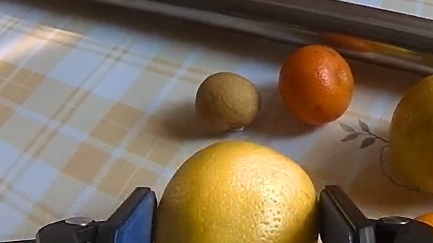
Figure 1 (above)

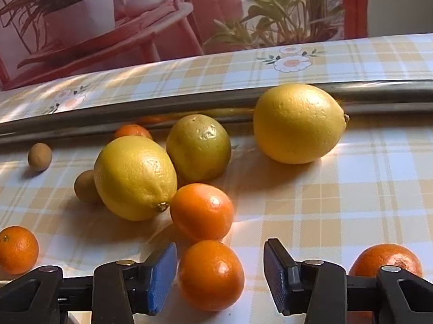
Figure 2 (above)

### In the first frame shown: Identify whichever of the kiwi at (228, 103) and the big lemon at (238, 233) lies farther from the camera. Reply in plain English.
I think the kiwi.

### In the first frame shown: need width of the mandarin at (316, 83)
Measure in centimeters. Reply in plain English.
Approximately 3.5 centimetres.

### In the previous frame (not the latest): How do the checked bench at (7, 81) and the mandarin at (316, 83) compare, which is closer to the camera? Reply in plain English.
The nearer one is the mandarin.

